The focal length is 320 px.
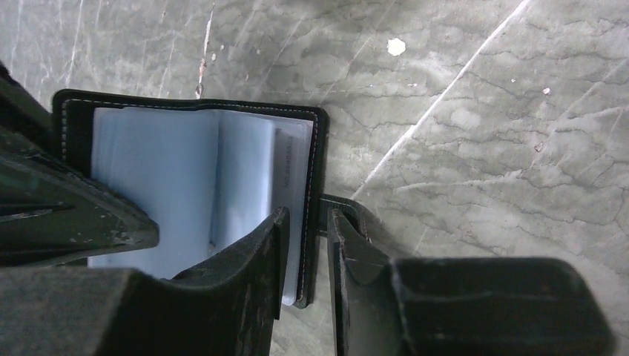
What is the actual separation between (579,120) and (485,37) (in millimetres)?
41

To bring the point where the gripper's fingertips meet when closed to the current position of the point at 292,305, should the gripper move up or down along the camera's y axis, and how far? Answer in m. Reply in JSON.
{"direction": "down", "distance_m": 0.051}

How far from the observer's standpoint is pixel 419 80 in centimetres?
12.6

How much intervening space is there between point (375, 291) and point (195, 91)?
0.635 feet

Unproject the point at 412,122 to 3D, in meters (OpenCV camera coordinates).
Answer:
(0.037, -0.022, 0.129)

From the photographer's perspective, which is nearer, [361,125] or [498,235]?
[498,235]

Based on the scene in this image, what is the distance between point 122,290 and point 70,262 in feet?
0.466

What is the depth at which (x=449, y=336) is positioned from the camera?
1.15 inches

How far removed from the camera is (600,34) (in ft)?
0.312

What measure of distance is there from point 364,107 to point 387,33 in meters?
0.031

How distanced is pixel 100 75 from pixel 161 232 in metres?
0.200

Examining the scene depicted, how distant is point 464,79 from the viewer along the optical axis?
0.117 metres

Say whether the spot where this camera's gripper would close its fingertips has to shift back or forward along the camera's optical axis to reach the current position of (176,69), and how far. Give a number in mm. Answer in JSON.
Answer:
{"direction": "forward", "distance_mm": 60}

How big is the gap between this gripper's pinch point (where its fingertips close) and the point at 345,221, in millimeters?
31

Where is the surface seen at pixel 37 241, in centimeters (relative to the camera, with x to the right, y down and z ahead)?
(-10.7, 2.5, 12.1)

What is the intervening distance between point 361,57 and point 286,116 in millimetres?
46

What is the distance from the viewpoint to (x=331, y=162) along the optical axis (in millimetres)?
153

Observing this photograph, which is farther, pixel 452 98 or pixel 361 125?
pixel 361 125

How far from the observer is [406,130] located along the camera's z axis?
5.16 inches

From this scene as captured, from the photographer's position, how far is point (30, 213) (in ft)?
0.375

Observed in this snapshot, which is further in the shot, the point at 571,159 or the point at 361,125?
the point at 361,125

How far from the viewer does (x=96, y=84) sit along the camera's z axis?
275mm

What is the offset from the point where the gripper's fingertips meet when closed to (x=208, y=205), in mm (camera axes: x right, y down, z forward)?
(-51, -4, 13)

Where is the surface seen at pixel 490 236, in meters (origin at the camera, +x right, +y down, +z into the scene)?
(0.063, 0.022, 0.119)

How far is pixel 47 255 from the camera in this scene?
0.124m

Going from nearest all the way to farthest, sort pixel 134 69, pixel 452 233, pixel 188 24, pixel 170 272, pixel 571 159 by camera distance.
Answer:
pixel 571 159 < pixel 452 233 < pixel 170 272 < pixel 188 24 < pixel 134 69

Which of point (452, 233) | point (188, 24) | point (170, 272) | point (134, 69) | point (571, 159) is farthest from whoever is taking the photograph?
point (134, 69)
